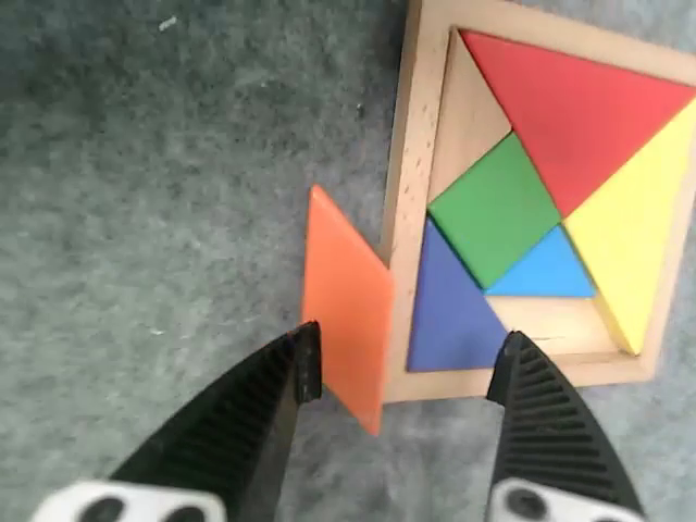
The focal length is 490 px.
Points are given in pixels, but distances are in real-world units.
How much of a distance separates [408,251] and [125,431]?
9.4cm

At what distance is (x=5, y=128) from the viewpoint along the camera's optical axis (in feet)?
0.36

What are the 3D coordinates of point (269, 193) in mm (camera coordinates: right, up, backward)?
(-25, 19, -136)

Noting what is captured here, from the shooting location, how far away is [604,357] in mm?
189

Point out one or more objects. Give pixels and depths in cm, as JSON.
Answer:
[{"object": "tray", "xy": [408, 175], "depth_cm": 14.1}, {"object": "orange parallelogram", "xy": [348, 308], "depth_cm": 13.5}]

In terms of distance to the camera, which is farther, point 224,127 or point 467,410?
point 467,410

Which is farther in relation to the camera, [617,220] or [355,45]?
[617,220]

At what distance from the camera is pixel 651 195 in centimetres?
17.5

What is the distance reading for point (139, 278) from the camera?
0.420 ft

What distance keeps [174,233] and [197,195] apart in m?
0.01

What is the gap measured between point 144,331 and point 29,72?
0.07 meters

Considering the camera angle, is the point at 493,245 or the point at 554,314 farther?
the point at 554,314

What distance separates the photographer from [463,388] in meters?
0.16

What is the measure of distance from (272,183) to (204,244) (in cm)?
2.5

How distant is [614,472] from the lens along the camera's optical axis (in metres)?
0.08

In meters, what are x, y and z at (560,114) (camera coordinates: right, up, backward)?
(0.064, 0.047, -0.157)

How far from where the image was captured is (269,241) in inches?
5.45

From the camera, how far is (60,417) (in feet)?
0.42
